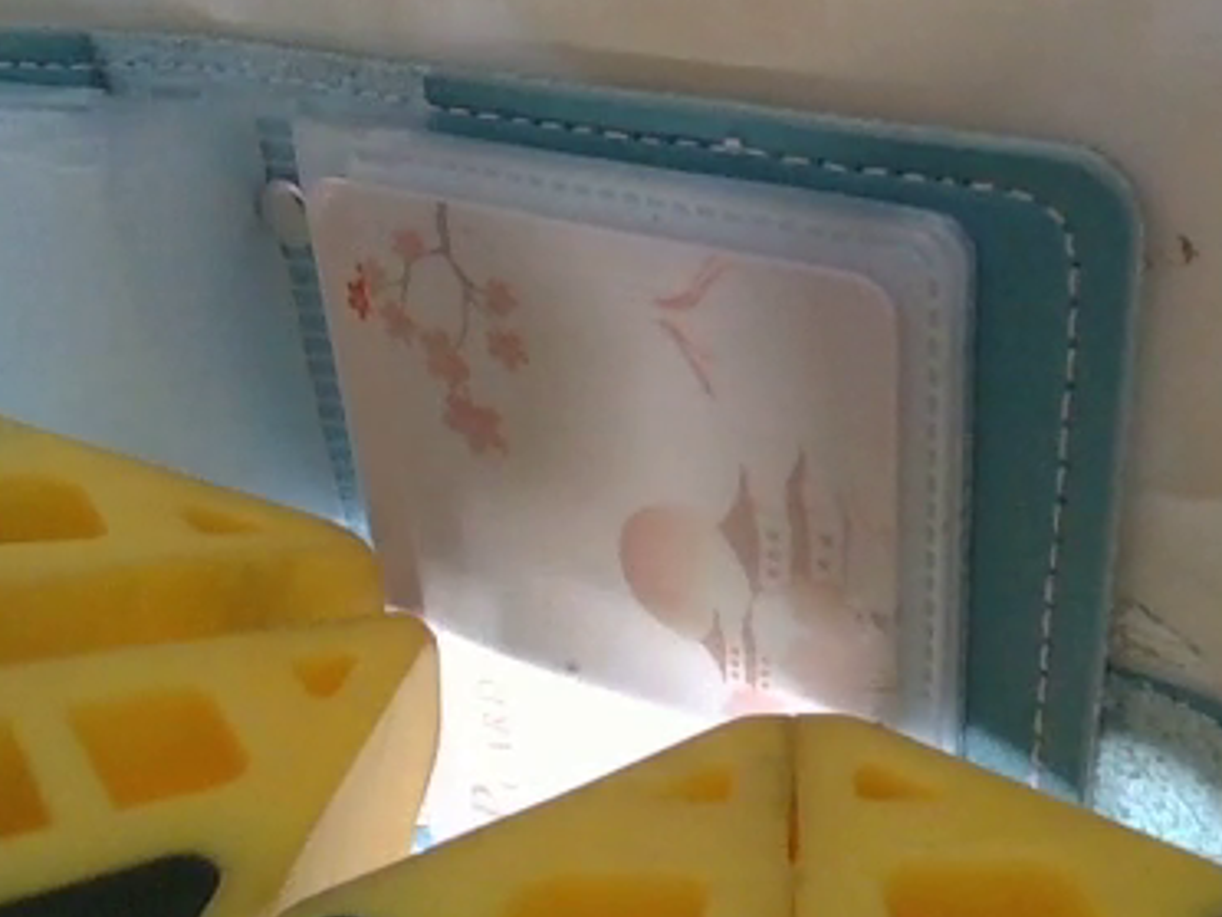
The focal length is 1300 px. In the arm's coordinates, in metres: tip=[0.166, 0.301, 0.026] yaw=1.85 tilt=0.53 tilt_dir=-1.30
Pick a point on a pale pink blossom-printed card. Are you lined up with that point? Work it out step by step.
Pale pink blossom-printed card: pixel (629, 438)
Going straight down, the gripper lands at: (861, 697)
Offset right in the image ≈ -0.021 m
Offset up in the image ≈ 0.018 m
Image right, in the arm's axes = (cos(yaw), sin(yaw)) = (cos(1.85), sin(1.85)) = (-0.276, 0.961)
Image up, in the arm's axes = (-sin(yaw), cos(yaw)) = (-0.961, -0.276)
Move = offset right × image right + offset up × image up = -0.021 × (-0.276, 0.961) + 0.018 × (-0.961, -0.276) = (-0.012, -0.025) m
New position = tip + move = (0.166, 0.301) + (-0.012, -0.025) = (0.154, 0.276) m
Distance to move = √((-0.012)² + (-0.025)²) = 0.028 m
Lined up (within 0.02 m)? 0.028 ≥ 0.02, so no
